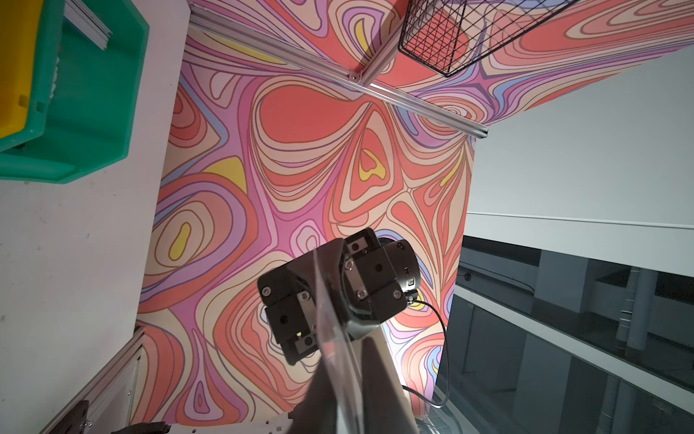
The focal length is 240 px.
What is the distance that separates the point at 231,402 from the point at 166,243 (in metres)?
0.43

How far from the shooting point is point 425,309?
2.725 ft

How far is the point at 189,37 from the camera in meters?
0.61

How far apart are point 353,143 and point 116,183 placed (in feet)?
1.84

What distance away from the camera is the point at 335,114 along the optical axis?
29.08 inches

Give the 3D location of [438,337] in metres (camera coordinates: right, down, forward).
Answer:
(0.309, 0.397, 0.833)

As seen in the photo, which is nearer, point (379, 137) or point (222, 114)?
point (222, 114)

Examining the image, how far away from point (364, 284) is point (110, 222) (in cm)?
44.8

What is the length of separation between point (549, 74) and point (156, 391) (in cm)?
122.9

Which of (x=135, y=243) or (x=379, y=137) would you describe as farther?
(x=379, y=137)

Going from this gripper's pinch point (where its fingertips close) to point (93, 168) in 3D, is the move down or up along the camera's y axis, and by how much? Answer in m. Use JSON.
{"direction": "up", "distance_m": 0.096}

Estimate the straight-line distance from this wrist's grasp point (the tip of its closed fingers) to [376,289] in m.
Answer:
0.10

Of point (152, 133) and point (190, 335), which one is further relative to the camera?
point (190, 335)

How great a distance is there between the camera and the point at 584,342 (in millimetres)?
1380

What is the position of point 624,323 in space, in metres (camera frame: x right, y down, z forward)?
(1.563, 0.580, 1.368)

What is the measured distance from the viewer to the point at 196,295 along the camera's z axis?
62.4cm

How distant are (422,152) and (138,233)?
2.629 ft

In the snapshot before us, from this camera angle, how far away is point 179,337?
613 mm

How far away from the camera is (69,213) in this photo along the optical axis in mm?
309

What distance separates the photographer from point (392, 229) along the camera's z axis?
2.638ft

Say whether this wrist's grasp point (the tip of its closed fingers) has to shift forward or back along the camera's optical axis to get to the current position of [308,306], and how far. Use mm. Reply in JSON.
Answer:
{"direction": "forward", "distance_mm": 104}

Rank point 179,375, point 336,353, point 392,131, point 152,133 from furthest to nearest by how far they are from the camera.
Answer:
point 392,131 > point 179,375 > point 152,133 > point 336,353

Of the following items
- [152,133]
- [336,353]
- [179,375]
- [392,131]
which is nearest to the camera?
[336,353]

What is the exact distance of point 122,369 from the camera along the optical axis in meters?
0.51

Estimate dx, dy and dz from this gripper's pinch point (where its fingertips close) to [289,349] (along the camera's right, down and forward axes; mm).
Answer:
(-47, 52, 99)

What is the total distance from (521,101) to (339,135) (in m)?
0.56

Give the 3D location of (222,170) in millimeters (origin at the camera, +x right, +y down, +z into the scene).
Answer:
(-334, -106, 640)
